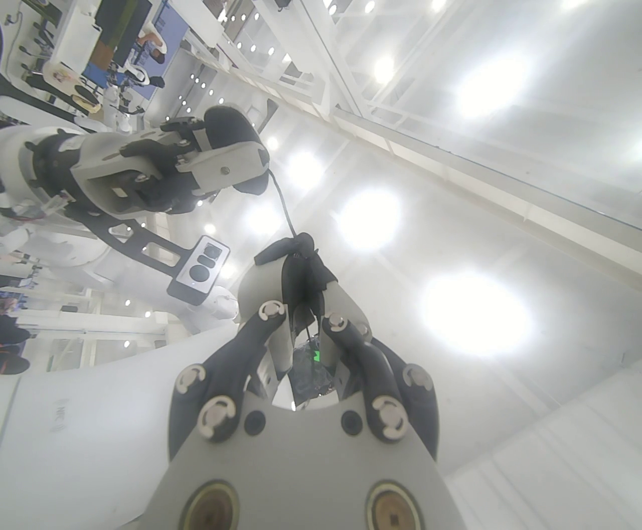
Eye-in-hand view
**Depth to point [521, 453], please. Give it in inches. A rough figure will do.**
126 in.

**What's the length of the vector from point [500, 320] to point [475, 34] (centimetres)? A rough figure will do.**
436 cm.

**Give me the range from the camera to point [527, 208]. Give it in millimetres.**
2900 mm.

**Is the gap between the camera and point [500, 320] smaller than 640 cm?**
Yes.

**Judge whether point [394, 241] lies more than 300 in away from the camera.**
No.

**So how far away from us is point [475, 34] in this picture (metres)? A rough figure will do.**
3.36 m.

